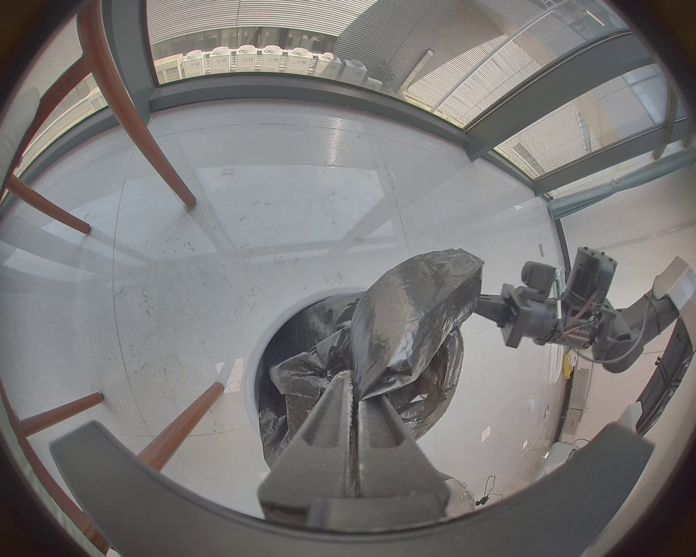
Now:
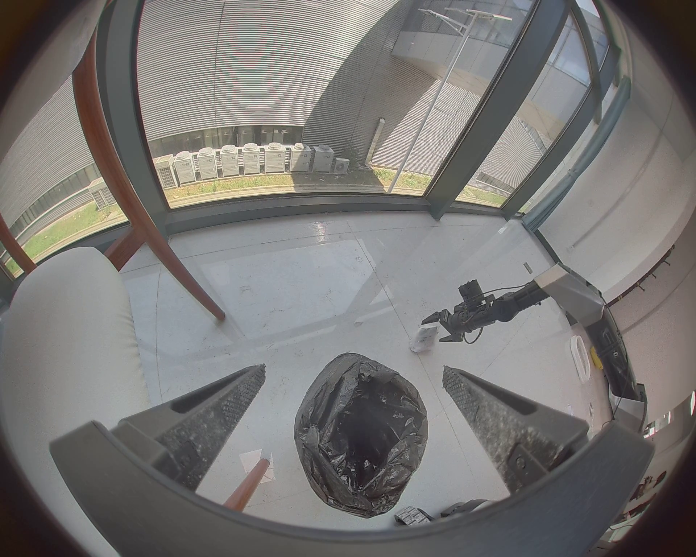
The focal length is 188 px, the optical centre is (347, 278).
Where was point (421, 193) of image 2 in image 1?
[461, 126]
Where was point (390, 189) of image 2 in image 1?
[428, 112]
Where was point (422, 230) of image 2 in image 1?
[454, 163]
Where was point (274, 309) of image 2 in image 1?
[259, 200]
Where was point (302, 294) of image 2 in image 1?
[297, 190]
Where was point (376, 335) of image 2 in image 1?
[377, 259]
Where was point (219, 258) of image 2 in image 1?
[204, 136]
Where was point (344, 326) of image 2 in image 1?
[342, 239]
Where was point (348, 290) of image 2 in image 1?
[356, 198]
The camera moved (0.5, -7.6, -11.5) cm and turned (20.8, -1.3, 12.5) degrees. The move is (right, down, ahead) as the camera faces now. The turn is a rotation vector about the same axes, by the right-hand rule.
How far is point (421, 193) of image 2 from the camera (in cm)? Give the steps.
In image 1: (461, 126)
Lens distortion: too large to triangulate
Depth ≈ 112.0 cm
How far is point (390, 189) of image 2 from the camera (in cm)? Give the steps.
In image 1: (428, 112)
Lens distortion: too large to triangulate
Depth ≈ 99.6 cm
